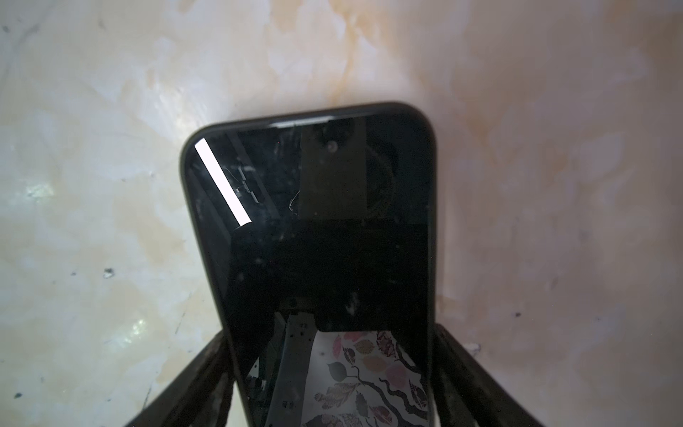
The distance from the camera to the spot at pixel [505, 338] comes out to 10cm.
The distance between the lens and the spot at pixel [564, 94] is 8cm.
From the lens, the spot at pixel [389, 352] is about 9cm away.
